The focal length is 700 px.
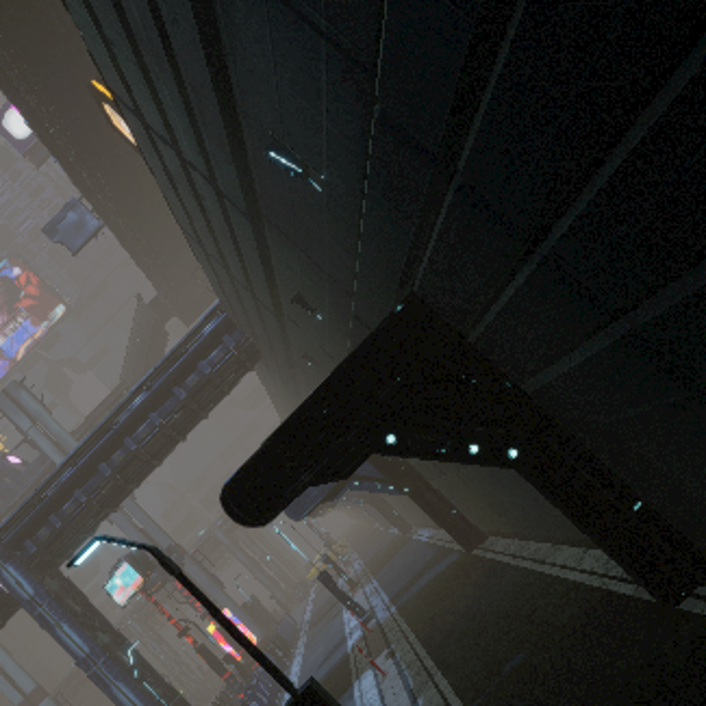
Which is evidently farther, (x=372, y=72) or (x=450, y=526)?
(x=450, y=526)

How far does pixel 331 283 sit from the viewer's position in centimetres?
1269

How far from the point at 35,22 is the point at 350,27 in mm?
24172

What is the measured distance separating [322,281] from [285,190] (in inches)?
105

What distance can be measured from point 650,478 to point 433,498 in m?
12.1

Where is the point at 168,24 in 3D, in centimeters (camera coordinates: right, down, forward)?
(-217, -369, 851)

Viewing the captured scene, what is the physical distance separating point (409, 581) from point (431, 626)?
26.6 ft

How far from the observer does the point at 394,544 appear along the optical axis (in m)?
38.8

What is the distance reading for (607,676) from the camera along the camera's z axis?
8.25m

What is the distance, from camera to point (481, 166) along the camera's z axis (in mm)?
5822

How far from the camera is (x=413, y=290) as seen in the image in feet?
30.3

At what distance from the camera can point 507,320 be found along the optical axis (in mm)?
7639

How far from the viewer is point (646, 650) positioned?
8097 millimetres

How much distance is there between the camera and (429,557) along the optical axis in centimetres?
2564

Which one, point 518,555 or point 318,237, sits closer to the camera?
point 318,237

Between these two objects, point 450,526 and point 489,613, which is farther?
point 450,526

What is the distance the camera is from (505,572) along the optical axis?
1566cm

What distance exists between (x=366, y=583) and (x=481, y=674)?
78.8 feet

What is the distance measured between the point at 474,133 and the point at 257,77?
368 cm

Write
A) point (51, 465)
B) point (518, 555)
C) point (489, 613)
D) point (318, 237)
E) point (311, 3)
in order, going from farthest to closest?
1. point (51, 465)
2. point (518, 555)
3. point (489, 613)
4. point (318, 237)
5. point (311, 3)

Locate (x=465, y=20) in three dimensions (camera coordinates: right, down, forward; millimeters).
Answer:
(655, -1974, 4742)

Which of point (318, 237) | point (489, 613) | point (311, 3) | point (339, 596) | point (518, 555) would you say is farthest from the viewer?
point (339, 596)

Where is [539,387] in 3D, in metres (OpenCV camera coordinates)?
(2.13, 0.47, 8.38)
